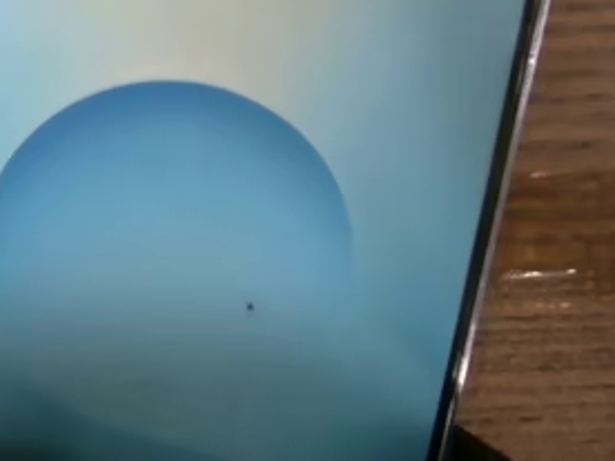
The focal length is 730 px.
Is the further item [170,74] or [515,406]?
[515,406]

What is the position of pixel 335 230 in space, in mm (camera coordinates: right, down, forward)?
(3, 0, 82)

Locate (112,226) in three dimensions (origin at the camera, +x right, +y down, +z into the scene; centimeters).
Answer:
(-2.1, 0.0, 7.6)

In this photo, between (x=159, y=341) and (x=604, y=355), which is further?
(x=604, y=355)

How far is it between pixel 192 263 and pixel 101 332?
13 millimetres

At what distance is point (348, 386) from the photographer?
89 millimetres

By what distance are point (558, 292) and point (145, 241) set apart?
52 mm

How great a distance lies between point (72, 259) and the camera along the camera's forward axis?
7.6 centimetres

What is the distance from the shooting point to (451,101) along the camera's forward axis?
0.264 ft

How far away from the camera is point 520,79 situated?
0.084m

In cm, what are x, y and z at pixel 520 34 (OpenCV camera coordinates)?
(2.2, -2.0, 8.0)

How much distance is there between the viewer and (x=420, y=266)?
0.086m

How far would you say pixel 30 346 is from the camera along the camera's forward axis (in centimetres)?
7.8

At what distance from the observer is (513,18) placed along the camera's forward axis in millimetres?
79

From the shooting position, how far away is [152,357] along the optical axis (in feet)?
0.269

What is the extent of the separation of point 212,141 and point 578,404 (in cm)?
6.2

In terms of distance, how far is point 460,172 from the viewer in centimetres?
8.4

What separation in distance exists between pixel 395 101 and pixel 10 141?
1.59 inches

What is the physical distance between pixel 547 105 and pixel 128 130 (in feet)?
0.156

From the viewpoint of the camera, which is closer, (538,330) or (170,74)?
(170,74)
